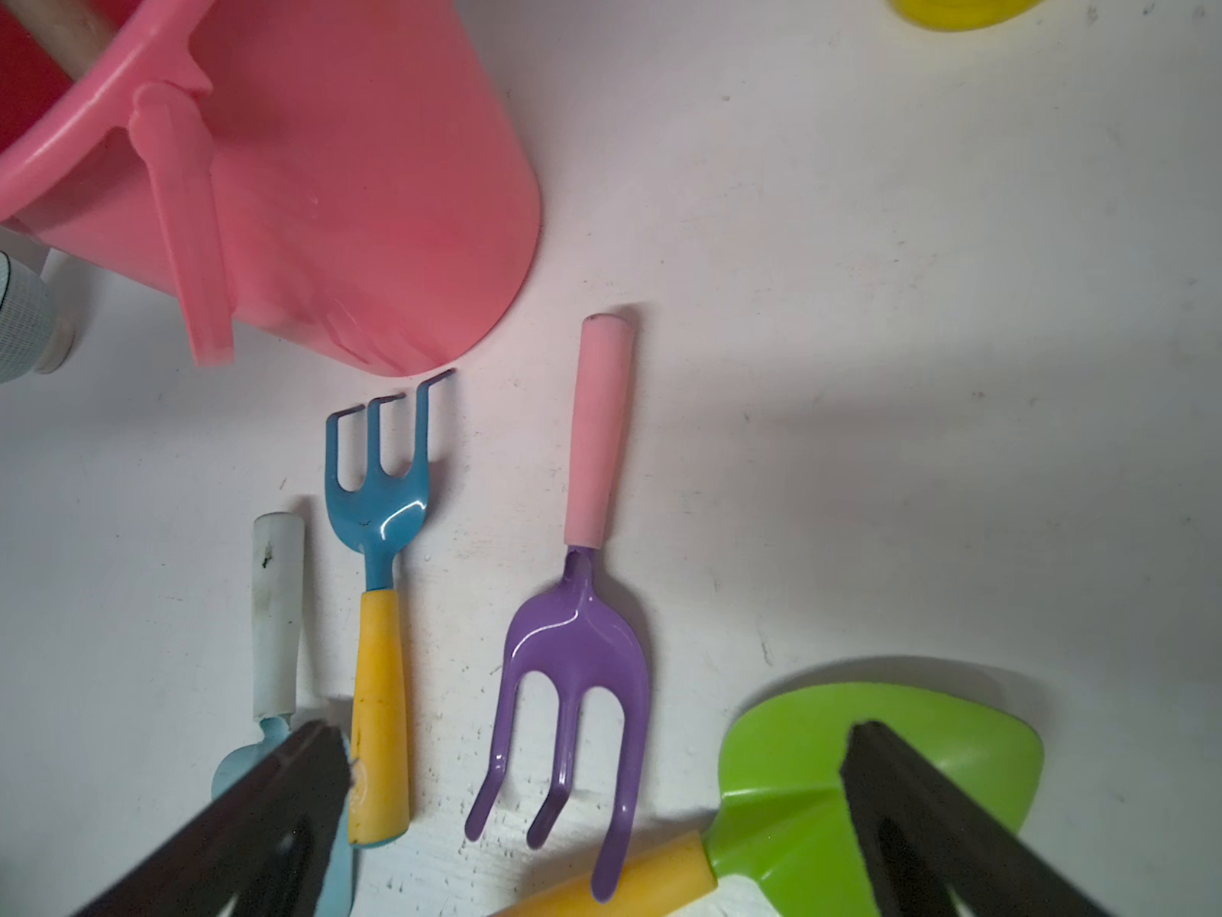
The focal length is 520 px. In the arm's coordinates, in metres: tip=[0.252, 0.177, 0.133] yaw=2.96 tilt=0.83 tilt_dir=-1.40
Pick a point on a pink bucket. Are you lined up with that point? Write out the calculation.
Pink bucket: pixel (279, 160)
Where the gripper would land if lowered straight down: (709, 683)
Offset right in the picture ≈ -0.103 m
Offset up in the picture ≈ 0.148 m
Picture right, in the arm's axes = (cos(yaw), sin(yaw)) = (cos(2.96), sin(2.96)) = (-0.984, 0.181)
Picture up, in the arm's axes = (-sin(yaw), cos(yaw)) = (-0.181, -0.984)
Move = offset right * picture right + offset up * picture up = -0.103 * (-0.984, 0.181) + 0.148 * (-0.181, -0.984) = (0.075, -0.164) m
Goal = tip + move = (0.252, 0.177) + (0.075, -0.164) = (0.327, 0.013) m
Distance to move = sqrt(0.075^2 + (-0.164)^2) = 0.180 m
Lined up (within 0.02 m)? 0.180 >= 0.02, so no
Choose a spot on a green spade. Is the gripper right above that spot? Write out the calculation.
Green spade: pixel (783, 838)
Where the gripper would land if lowered straight down: (709, 683)
Offset right in the picture ≈ 0.024 m
Offset up in the picture ≈ -0.046 m
Picture right, in the arm's axes = (cos(yaw), sin(yaw)) = (cos(2.96), sin(2.96)) = (-0.984, 0.181)
Picture up, in the arm's axes = (-sin(yaw), cos(yaw)) = (-0.181, -0.984)
Move = offset right * picture right + offset up * picture up = 0.024 * (-0.984, 0.181) + (-0.046) * (-0.181, -0.984) = (-0.015, 0.050) m
Goal = tip + move = (0.252, 0.177) + (-0.015, 0.050) = (0.237, 0.227) m
Distance to move = sqrt((-0.015)^2 + 0.050^2) = 0.052 m
Lined up (within 0.02 m)? 0.052 >= 0.02, so no
